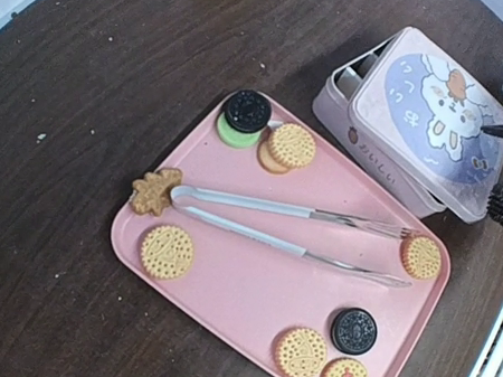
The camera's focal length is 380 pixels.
Operator: If this photo were flipped vertically, top to bottom, would the round tan cookie at pixel (168, 248) be on the left or right side of the lid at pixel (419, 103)?
Robot: left
Operator: If a plate must go to the left of both the lid and the tan biscuit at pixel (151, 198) in the image, which one must it go beside, the lid or the tan biscuit?
Robot: the tan biscuit
Operator: If I drag the black cookie at pixel (354, 331) straight away from the tan biscuit, which way does it move in the image, right or left?
Robot: right
Operator: Interpolating halfway from the black cookie at pixel (354, 331) toward the round tan cookie at pixel (168, 248), is the new point to the right or left of where you started?
Robot: left
